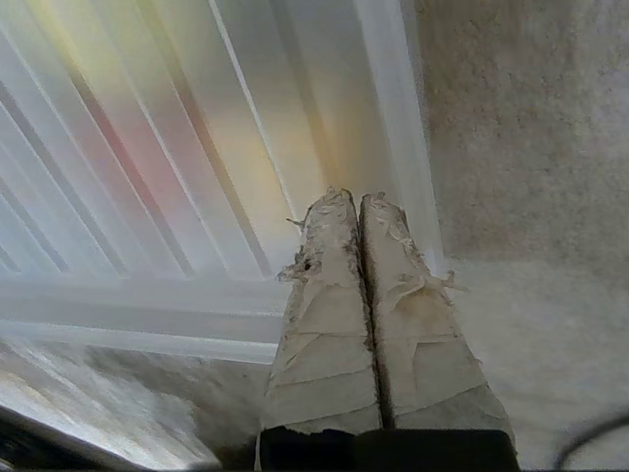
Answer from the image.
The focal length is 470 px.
Which has the lower depth value, the spot at pixel x=226, y=260 or the spot at pixel x=492, y=211? Answer in JSON.
Answer:
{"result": "spot at pixel x=492, y=211"}
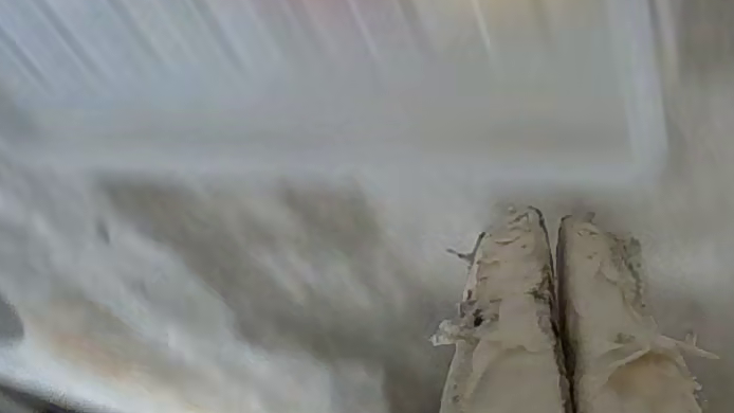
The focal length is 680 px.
Which has the lower depth value, the spot at pixel x=445, y=76 or the spot at pixel x=342, y=339? Answer in JSON.
Answer:
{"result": "spot at pixel x=445, y=76"}
